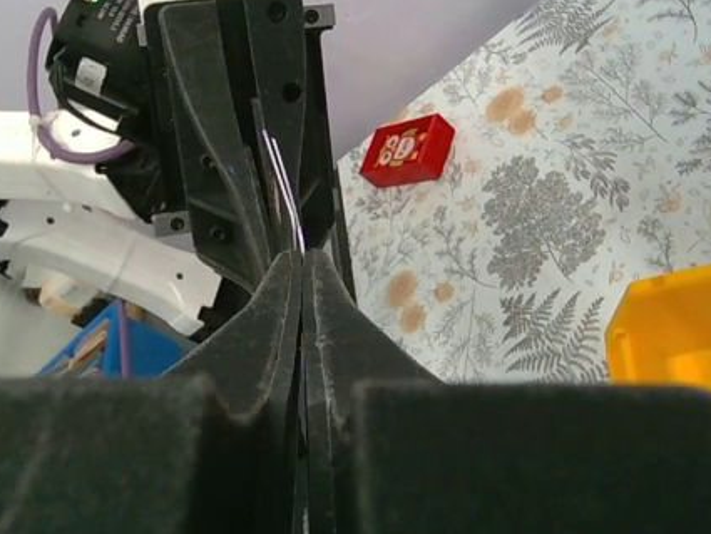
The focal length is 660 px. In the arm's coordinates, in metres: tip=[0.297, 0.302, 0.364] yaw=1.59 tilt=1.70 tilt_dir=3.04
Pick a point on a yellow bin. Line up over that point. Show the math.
Yellow bin: pixel (708, 327)
Going straight down, the gripper lands: below the image
Offset right in the image: about 0.033 m
Offset up in the image: about 0.140 m
Image right, in the arm's axes = (cos(yaw), sin(yaw)) = (cos(1.59), sin(1.59)) = (-0.019, 1.000)
Image up, in the arm's axes = (-sin(yaw), cos(yaw)) = (-1.000, -0.019)
Move = offset right * image right + offset up * image up = 0.033 * (-0.019, 1.000) + 0.140 * (-1.000, -0.019) = (-0.141, 0.030) m
Goal = tip + move = (0.297, 0.302) + (-0.141, 0.030) = (0.156, 0.332) m
Length of the move = sqrt((-0.141)^2 + 0.030^2) = 0.144 m
Lined up already (within 0.02 m)? 0.144 >= 0.02, so no
